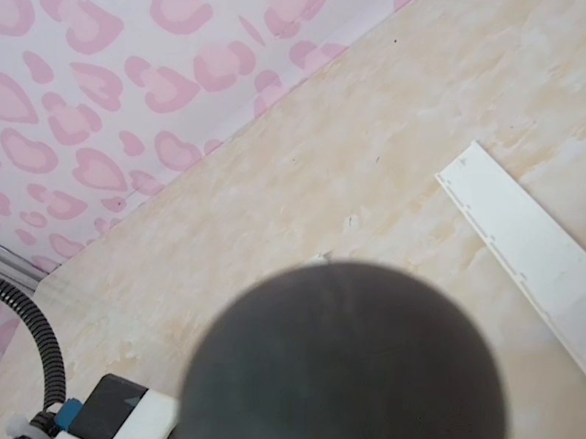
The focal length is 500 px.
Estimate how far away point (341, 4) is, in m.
0.484
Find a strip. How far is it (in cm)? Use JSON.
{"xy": [555, 267], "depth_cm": 21.2}
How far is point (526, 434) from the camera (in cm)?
18.8
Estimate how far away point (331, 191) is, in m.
0.364
